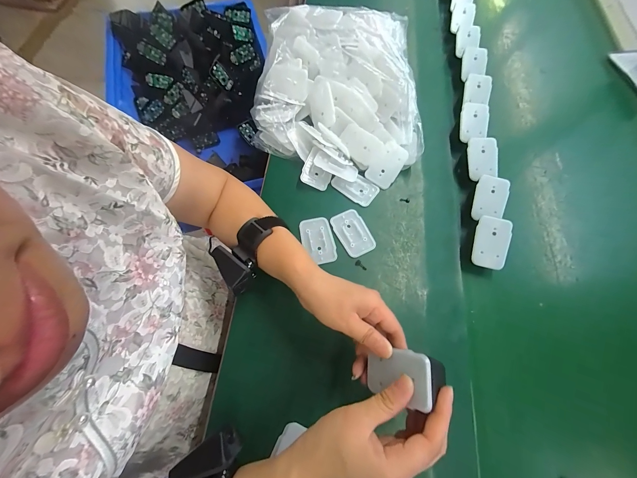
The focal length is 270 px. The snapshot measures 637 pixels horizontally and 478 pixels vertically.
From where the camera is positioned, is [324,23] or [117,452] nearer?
[117,452]

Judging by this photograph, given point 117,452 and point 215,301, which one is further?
point 215,301

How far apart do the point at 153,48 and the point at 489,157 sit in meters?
0.787

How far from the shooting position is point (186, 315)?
13.77 inches

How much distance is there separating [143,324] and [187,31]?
782 millimetres

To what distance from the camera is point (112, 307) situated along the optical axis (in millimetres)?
216

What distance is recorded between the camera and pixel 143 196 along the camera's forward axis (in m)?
0.223

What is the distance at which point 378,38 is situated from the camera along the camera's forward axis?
0.450m

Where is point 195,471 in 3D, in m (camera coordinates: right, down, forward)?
(-0.111, 0.211, 0.243)

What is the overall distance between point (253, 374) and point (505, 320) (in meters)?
0.676

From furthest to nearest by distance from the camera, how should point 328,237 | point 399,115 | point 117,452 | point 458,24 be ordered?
1. point 458,24
2. point 399,115
3. point 328,237
4. point 117,452

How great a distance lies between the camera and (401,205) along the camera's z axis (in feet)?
1.326

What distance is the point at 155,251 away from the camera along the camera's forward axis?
24.7 cm

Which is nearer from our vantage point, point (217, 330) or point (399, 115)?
point (217, 330)

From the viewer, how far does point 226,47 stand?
2.209 feet

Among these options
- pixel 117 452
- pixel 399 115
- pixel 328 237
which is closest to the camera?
pixel 117 452

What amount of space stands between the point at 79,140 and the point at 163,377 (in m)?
0.208

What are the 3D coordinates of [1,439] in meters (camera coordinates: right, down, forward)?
(-0.168, 0.106, 0.141)

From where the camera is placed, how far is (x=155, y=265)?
0.246 m

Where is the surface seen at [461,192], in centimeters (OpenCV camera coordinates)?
(22.7, -7.4, 42.5)

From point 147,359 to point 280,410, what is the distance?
5.96 inches

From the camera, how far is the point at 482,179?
0.389 metres

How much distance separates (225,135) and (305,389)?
652mm
